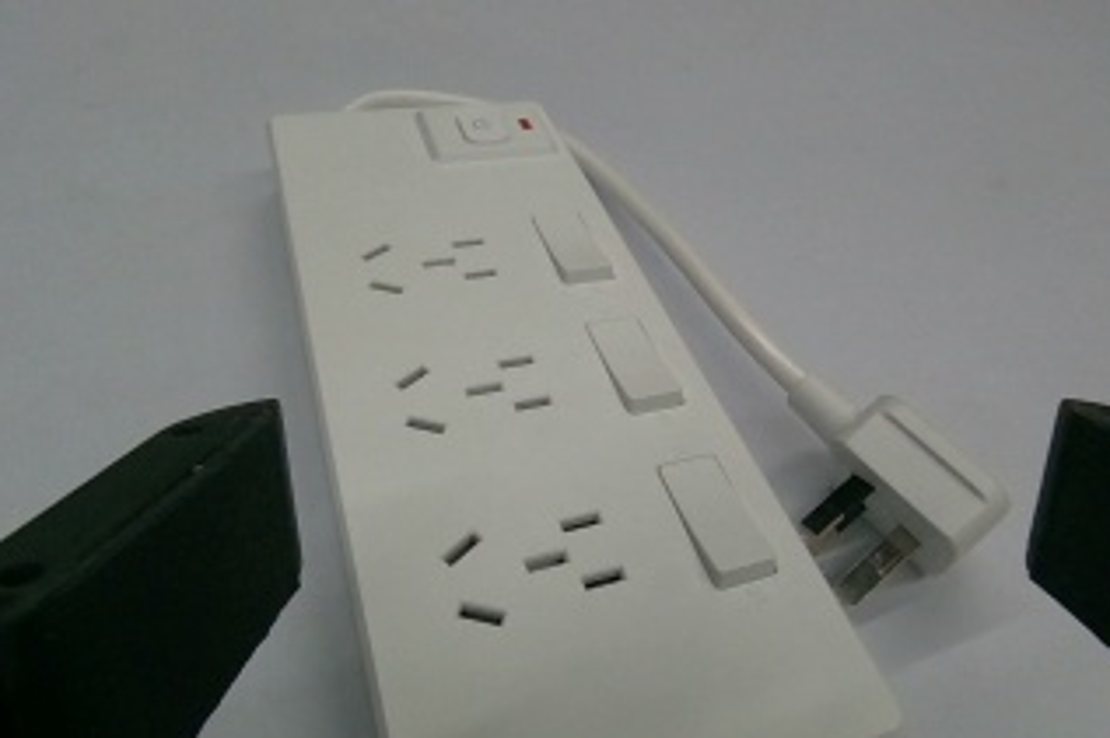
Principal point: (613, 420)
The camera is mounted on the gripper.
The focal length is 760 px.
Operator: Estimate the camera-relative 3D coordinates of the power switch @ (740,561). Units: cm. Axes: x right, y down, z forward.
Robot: 2.4, 2.7, 14.4
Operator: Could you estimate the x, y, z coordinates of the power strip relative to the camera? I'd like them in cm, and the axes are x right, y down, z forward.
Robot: 0.2, 4.4, 12.9
